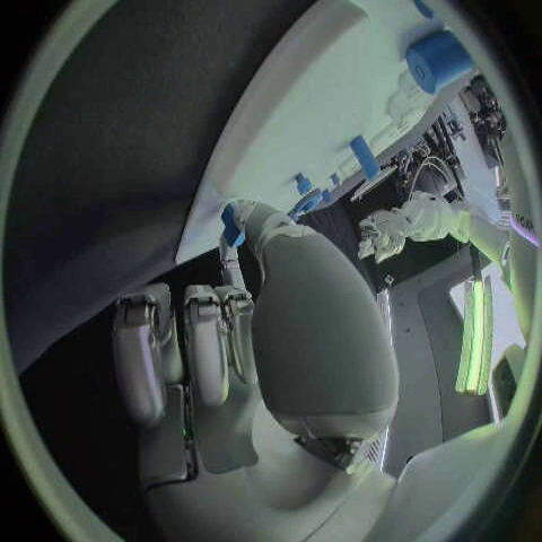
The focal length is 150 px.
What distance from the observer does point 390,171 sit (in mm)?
1080

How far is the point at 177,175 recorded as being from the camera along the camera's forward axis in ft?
0.23

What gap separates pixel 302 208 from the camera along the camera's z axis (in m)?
0.29

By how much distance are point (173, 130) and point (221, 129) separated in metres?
0.03

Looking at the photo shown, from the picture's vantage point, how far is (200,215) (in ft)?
0.38

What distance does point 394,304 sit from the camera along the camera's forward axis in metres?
2.20

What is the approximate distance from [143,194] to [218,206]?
0.07m

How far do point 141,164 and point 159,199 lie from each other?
2.8 cm

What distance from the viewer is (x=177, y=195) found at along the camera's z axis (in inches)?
3.29

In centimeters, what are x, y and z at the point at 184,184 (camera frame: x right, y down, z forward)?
(-5.1, -4.3, 8.0)

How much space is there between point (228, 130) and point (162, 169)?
0.122 ft

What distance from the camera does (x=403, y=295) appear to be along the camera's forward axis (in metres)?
2.09

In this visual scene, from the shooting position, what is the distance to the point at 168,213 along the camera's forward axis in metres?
0.09

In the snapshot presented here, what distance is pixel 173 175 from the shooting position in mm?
68

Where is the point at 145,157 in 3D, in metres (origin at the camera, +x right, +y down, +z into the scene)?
(-0.053, -0.040, 0.046)

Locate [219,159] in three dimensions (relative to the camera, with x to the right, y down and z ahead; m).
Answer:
(-0.028, -0.051, 0.076)
